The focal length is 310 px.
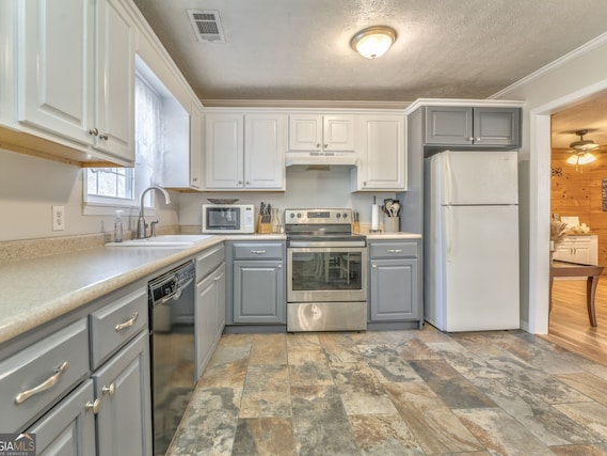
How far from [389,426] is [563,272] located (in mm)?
2528

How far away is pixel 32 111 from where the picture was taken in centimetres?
101

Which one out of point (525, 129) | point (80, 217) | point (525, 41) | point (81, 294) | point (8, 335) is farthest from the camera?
point (525, 129)

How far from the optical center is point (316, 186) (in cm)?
347

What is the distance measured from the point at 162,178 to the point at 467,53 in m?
2.76

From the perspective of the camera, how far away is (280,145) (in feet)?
10.2

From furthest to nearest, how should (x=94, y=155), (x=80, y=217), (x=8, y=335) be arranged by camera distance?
(x=80, y=217)
(x=94, y=155)
(x=8, y=335)

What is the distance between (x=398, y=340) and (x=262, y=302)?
125cm

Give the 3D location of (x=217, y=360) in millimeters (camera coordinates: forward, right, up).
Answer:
(2307, -643, -989)

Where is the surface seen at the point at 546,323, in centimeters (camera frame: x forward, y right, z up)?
(278, 224, -87)

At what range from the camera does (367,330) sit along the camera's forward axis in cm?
290

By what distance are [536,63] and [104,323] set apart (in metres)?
3.52

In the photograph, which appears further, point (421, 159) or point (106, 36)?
point (421, 159)

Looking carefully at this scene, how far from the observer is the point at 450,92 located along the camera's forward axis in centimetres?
321

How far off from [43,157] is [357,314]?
8.13 feet

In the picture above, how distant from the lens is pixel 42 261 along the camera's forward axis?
4.23 feet

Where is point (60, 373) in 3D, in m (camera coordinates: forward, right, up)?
(0.71, -0.56, -0.33)

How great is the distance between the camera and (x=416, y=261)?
291 centimetres

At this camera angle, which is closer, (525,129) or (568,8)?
(568,8)

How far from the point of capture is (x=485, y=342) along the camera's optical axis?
8.57 feet

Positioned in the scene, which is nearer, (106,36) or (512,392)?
(106,36)

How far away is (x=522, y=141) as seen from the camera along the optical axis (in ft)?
9.51

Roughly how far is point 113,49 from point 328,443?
2.13 meters
